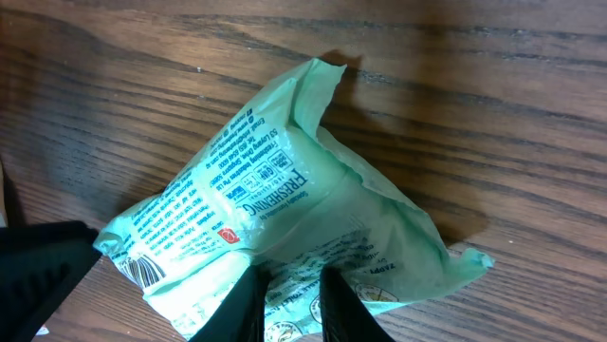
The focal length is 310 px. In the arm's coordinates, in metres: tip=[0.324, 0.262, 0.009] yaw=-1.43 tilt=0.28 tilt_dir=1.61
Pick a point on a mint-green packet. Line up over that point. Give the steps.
Mint-green packet: pixel (277, 200)
Where the gripper would land: (300, 282)
Gap right in the image ≈ -0.004 m
Gap up in the image ≈ 0.032 m
Image right, in the arm's axes = (cos(yaw), sin(yaw)) = (cos(-1.43), sin(-1.43)) = (0.140, -0.990)
Image up, in the arm's axes = (-sin(yaw), cos(yaw)) = (0.990, 0.140)
Move = gap right × image right + gap up × image up = -0.004 × (0.140, -0.990) + 0.032 × (0.990, 0.140) = (0.031, 0.008) m
Goal = tip + move = (0.324, 0.262) + (0.031, 0.008) = (0.355, 0.270) m
Distance to move = √(0.031² + 0.008²) = 0.032 m
Lined up already (within 0.02 m)? 0.032 ≥ 0.02, so no
